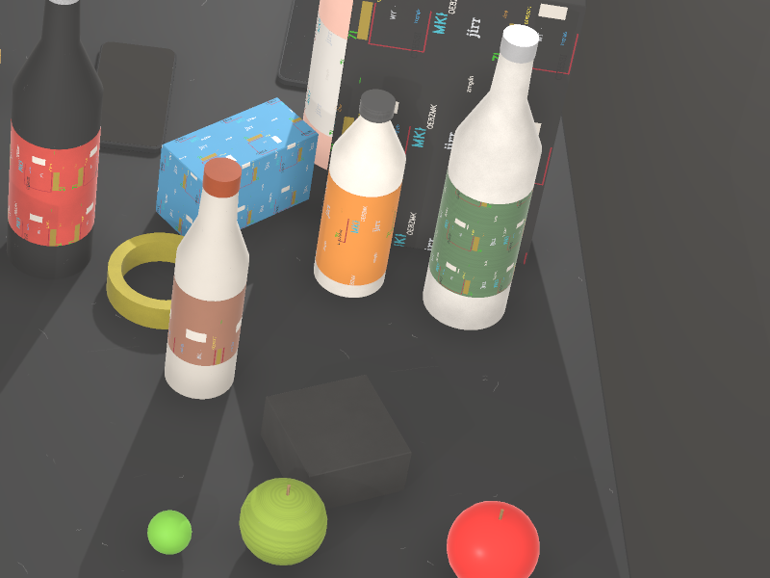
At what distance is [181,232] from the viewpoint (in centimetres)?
220.0

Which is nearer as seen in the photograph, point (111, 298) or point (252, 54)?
point (111, 298)

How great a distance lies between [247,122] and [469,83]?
226 mm

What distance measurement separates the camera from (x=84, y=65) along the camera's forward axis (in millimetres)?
2012

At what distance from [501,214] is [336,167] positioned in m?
0.15

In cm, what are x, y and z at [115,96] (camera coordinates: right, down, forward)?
(-25.9, -18.4, 232.3)

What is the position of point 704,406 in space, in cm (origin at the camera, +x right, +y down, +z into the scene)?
(34.7, 12.7, 263.5)

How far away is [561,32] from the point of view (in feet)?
6.75

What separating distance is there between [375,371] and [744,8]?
2.355 ft

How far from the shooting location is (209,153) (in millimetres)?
2167

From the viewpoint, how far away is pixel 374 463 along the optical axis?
1.97m

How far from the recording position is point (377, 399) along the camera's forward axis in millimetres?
2018

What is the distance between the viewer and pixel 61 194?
2.07m

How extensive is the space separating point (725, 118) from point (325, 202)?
66.4 centimetres

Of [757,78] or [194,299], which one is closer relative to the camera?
[194,299]

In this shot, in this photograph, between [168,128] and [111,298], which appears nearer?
[111,298]

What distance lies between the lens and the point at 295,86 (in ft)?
7.82
